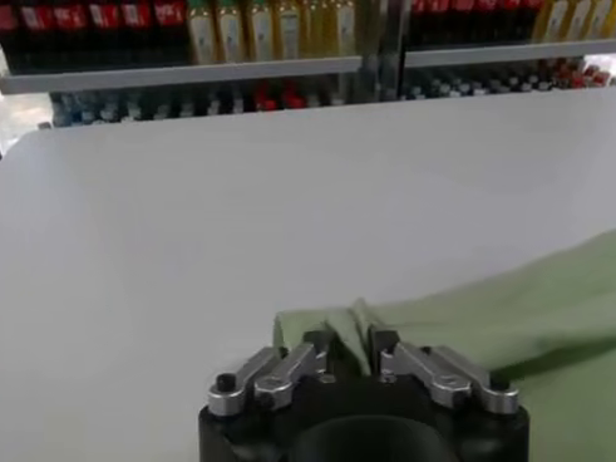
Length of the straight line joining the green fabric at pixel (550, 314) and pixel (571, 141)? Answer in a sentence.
A string stretched from the green fabric at pixel (550, 314) to pixel (571, 141) would measure 35.5 cm.

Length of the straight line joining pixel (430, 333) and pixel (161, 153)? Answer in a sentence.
A string stretched from pixel (430, 333) to pixel (161, 153) would measure 40.0 cm.

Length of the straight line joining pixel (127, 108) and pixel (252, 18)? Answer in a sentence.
A string stretched from pixel (127, 108) to pixel (252, 18) would measure 44.0 cm.

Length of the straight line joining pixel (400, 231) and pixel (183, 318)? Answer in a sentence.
A string stretched from pixel (400, 231) to pixel (183, 318) would measure 20.7 cm.

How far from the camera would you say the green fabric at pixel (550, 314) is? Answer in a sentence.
The camera is separated from the green fabric at pixel (550, 314) by 28.6 cm.

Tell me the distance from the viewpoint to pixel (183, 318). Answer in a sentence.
Along the camera's viewing axis, pixel (183, 318) is 31.2 cm out.

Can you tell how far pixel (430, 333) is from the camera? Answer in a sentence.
The distance between the lens and pixel (430, 333) is 26.2 cm.

